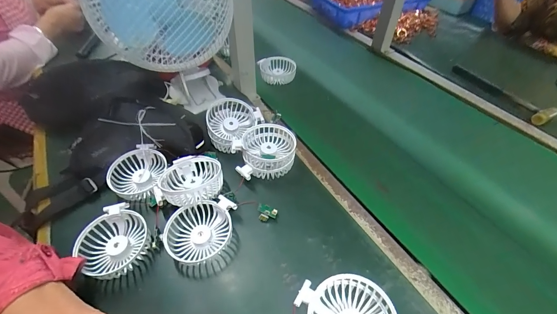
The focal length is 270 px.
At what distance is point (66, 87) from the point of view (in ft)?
1.715

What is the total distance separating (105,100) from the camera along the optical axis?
0.470 m

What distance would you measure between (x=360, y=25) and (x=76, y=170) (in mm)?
840

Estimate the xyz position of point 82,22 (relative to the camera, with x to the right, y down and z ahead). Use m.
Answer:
(-0.594, -0.407, 0.814)

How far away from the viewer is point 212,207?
1.301ft

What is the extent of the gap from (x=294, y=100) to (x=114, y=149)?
41.4 centimetres

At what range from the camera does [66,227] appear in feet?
1.361

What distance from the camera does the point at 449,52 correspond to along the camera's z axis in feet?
2.765

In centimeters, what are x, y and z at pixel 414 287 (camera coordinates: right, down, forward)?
(17.4, 16.7, 34.1)

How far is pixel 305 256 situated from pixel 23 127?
0.863 m

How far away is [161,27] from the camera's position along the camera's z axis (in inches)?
15.85

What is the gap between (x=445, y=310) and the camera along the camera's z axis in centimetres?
32.8

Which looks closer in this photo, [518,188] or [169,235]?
[169,235]

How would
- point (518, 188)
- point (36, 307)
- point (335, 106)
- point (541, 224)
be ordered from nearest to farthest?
1. point (36, 307)
2. point (541, 224)
3. point (518, 188)
4. point (335, 106)

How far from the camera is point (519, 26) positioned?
892mm

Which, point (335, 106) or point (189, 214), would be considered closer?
point (189, 214)

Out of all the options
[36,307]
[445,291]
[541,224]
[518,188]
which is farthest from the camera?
[518,188]

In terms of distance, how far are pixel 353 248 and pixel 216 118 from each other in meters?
0.320

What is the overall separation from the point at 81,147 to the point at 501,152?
74.0cm

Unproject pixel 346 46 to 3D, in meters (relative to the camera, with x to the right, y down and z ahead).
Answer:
(0.206, -0.335, 0.809)

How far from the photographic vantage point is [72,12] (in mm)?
805

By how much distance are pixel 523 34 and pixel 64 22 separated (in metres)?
1.472

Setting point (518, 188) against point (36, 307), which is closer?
point (36, 307)
